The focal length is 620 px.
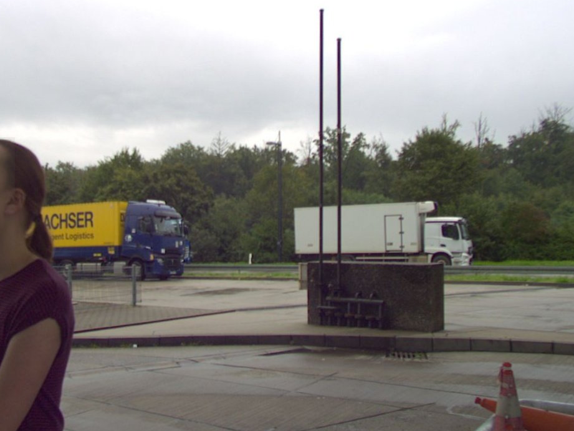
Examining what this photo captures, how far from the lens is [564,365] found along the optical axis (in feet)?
27.1

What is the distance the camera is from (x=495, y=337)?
937 centimetres

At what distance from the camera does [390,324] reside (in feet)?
33.5

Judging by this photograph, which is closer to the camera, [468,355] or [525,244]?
[468,355]

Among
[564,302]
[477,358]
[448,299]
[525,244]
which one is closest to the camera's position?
[477,358]

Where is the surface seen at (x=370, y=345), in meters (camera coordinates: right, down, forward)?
(1.22, 1.89, 9.53)

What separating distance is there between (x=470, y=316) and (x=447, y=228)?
2299 centimetres

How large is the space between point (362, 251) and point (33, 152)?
122 feet

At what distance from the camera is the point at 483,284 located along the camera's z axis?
84.9 ft

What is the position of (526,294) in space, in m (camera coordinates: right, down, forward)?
(7.28, 2.41, 20.58)

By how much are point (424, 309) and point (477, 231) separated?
112ft

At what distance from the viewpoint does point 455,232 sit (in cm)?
3607

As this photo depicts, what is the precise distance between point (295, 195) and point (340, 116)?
38.9 m

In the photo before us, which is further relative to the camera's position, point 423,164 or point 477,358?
point 423,164

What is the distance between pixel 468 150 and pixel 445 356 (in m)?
39.9

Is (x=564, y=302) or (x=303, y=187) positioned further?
(x=303, y=187)

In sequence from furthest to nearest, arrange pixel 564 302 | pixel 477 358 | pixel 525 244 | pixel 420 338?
pixel 525 244 > pixel 564 302 > pixel 420 338 > pixel 477 358

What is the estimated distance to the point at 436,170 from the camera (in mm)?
44788

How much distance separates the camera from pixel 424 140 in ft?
155

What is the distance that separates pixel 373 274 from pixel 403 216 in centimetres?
2754

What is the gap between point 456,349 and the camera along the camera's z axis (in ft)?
30.4

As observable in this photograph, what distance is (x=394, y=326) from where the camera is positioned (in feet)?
33.5

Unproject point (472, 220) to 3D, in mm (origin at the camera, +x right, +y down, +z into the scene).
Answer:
(11628, 363, 42280)
